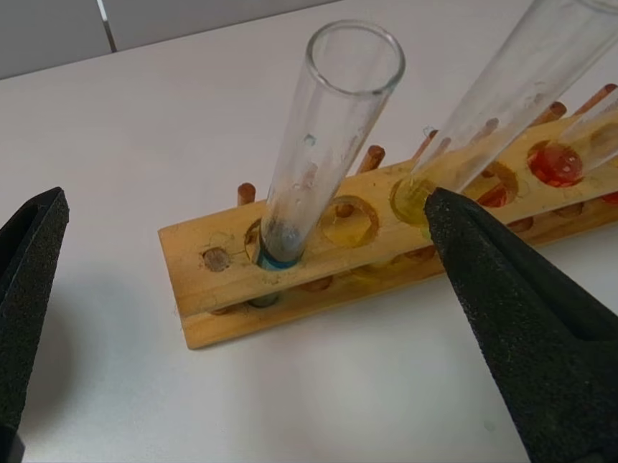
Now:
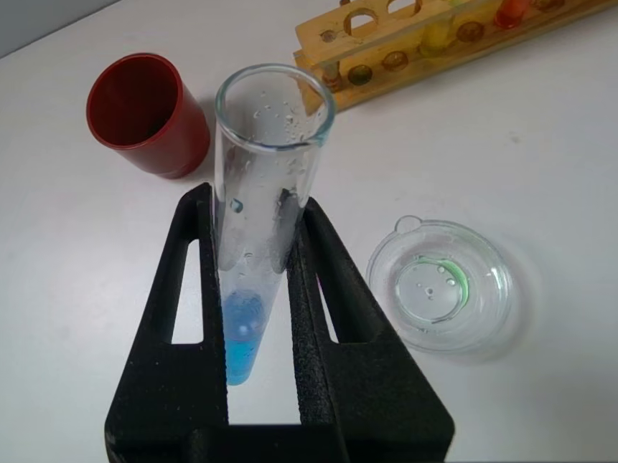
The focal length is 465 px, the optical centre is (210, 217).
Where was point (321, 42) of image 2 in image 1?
[203, 270]
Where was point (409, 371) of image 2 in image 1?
on the gripper
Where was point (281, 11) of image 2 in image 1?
[148, 163]
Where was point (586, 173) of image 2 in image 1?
out of view
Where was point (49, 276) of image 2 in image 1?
out of view
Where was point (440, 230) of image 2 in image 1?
out of view
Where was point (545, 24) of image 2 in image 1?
hidden
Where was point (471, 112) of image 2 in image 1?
[420, 369]
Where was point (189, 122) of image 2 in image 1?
out of view
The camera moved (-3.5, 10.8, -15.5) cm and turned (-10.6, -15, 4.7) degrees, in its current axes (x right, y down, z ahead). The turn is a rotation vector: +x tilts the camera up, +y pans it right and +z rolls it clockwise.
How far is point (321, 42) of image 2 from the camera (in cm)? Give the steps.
Same point in image 1: (203, 270)
Lens distortion: small
Without the rotation = (203, 270) rotated by (10.6, 15, -4.7) degrees = (328, 179)
Shift in y = 179 - 42 = 137 px
Pixels from centre = 179 - 217 = -38 px
Depth = (focal length * move down - pixels from centre * move ahead) / shift = (465 * 10.8 - (-38) * (-15.5)) / 137 = (5022 - 589) / 137 = 4433 / 137 = 32.4 cm
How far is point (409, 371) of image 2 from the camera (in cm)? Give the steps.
Same point in image 1: it moves with the camera, so can't triangulate
Estimated depth: about 7.5 cm
